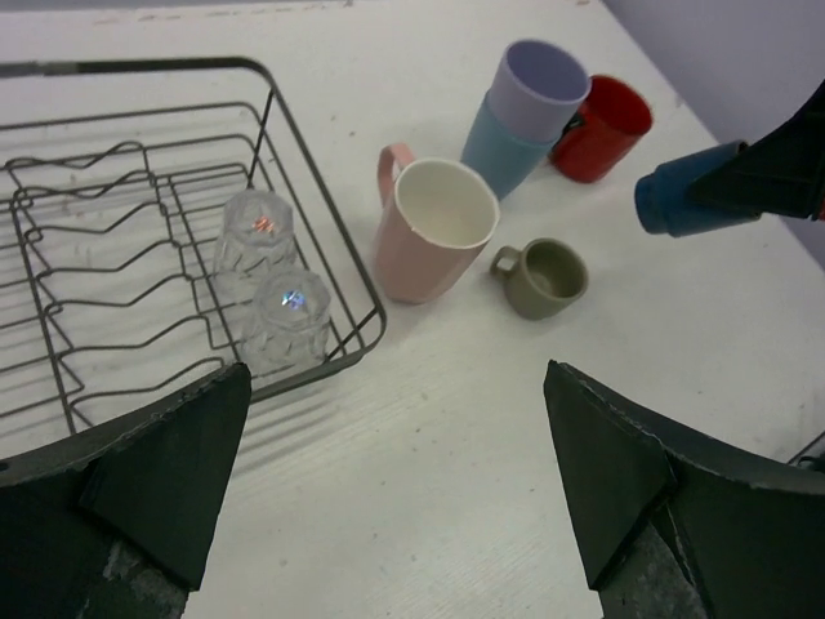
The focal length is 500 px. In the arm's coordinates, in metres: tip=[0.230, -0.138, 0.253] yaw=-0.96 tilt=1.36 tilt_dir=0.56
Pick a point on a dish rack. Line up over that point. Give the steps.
Dish rack: at (116, 316)
Where the gripper would land: (310, 511)
Gap right in the image ≈ -0.159 m
Gap up in the image ≈ 0.129 m
Image right, in the arm's axes = (cos(yaw), sin(yaw)) = (cos(-0.96), sin(-0.96)) = (0.574, -0.819)
Image up, in the arm's axes = (-sin(yaw), cos(yaw)) = (0.819, 0.574)
Move = gap right × image right + gap up × image up = -0.159 × (0.574, -0.819) + 0.129 × (0.819, 0.574) = (0.014, 0.204) m
New position = tip + move = (0.230, -0.138) + (0.014, 0.204) = (0.244, 0.066) m
Distance to move = √(0.014² + 0.204²) = 0.204 m
Already lined up (within 0.02 m)? 0.204 ≥ 0.02, so no
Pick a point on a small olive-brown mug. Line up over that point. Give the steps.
Small olive-brown mug: at (529, 283)
Where the gripper would land: (310, 511)
Gap right in the image ≈ 0.165 m
Gap up in the image ≈ 0.188 m
Image right, in the arm's axes = (cos(yaw), sin(yaw)) = (cos(-0.96), sin(-0.96)) = (0.574, -0.819)
Image up, in the arm's axes = (-sin(yaw), cos(yaw)) = (0.819, 0.574)
Move = gap right × image right + gap up × image up = 0.165 × (0.574, -0.819) + 0.188 × (0.819, 0.574) = (0.249, -0.027) m
New position = tip + move = (0.230, -0.138) + (0.249, -0.027) = (0.479, -0.165) m
Distance to move = √(0.249² + (-0.027)²) = 0.250 m
Already lined up (within 0.02 m)? 0.250 ≥ 0.02, so no
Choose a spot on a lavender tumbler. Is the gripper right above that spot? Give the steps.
Lavender tumbler: at (531, 116)
Where the gripper would land: (310, 511)
Gap right in the image ≈ 0.133 m
Gap up in the image ≈ 0.290 m
Image right, in the arm's axes = (cos(yaw), sin(yaw)) = (cos(-0.96), sin(-0.96)) = (0.574, -0.819)
Image up, in the arm's axes = (-sin(yaw), cos(yaw)) = (0.819, 0.574)
Move = gap right × image right + gap up × image up = 0.133 × (0.574, -0.819) + 0.290 × (0.819, 0.574) = (0.314, 0.058) m
New position = tip + move = (0.230, -0.138) + (0.314, 0.058) = (0.544, -0.080) m
Distance to move = √(0.314² + 0.058²) = 0.319 m
Lined up (within 0.02 m)? 0.319 ≥ 0.02, so no
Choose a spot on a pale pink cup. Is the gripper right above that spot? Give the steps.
Pale pink cup: at (440, 219)
Where the gripper would land: (310, 511)
Gap right in the image ≈ 0.075 m
Gap up in the image ≈ 0.221 m
Image right, in the arm's axes = (cos(yaw), sin(yaw)) = (cos(-0.96), sin(-0.96)) = (0.574, -0.819)
Image up, in the arm's axes = (-sin(yaw), cos(yaw)) = (0.819, 0.574)
Move = gap right × image right + gap up × image up = 0.075 × (0.574, -0.819) + 0.221 × (0.819, 0.574) = (0.224, 0.065) m
New position = tip + move = (0.230, -0.138) + (0.224, 0.065) = (0.454, -0.073) m
Distance to move = √(0.224² + 0.065²) = 0.233 m
Lined up (within 0.02 m)? 0.233 ≥ 0.02, so no
